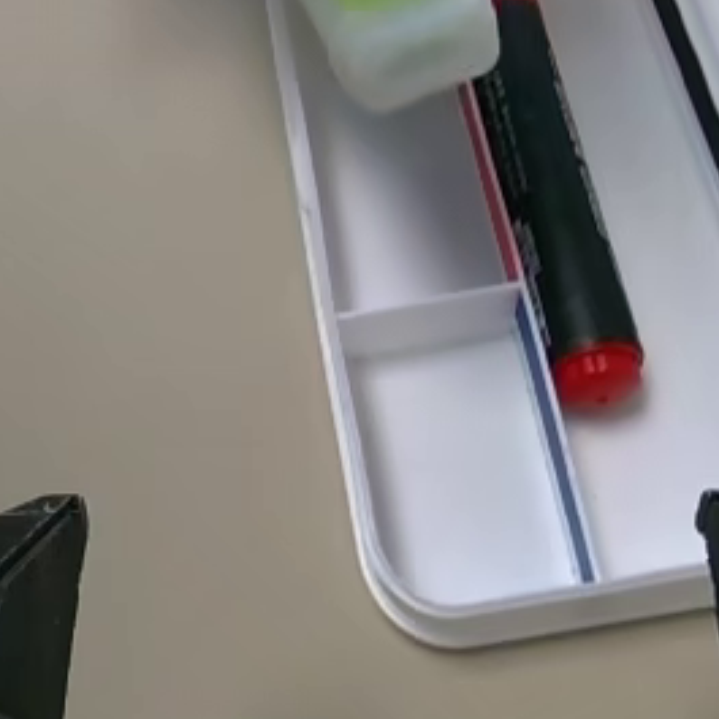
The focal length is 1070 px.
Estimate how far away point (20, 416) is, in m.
0.221
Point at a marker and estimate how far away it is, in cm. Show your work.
Pixel: (552, 202)
Edges: (497, 174), (580, 151)
Size in the image = sqrt((580 - 497)^2 + (174 - 151)^2) = 86 px
Actual size: about 1.7 cm
Depth = focal length * actual size / size in the image = 1070 * 1.7 / 86 = 21.2 cm
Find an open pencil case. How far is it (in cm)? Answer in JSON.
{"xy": [457, 459], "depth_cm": 20.3}
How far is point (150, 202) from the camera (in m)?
0.241
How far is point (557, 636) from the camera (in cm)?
19.0
